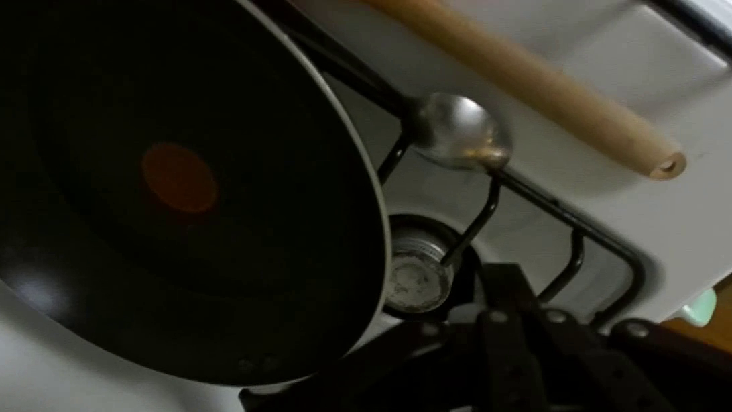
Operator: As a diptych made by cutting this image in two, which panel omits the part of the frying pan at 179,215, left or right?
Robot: Right
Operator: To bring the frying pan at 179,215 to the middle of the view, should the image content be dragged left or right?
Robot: Right
